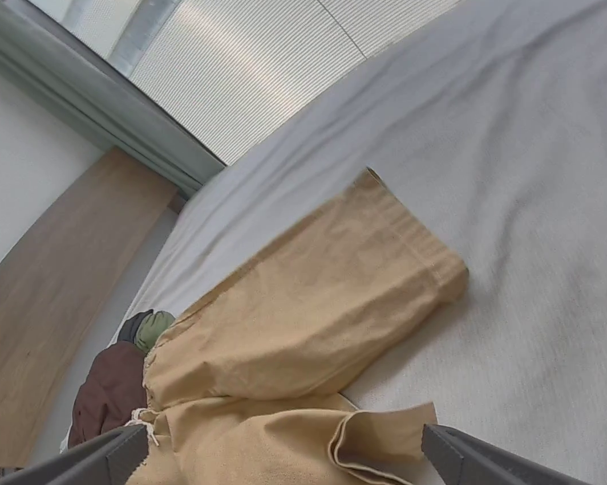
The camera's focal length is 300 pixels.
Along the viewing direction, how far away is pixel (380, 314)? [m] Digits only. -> 0.201
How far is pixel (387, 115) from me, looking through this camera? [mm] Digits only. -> 481
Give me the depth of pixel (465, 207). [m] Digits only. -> 0.240
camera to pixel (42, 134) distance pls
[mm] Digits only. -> 1044
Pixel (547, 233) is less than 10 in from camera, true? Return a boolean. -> true
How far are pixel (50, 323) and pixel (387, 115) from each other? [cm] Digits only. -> 111.6
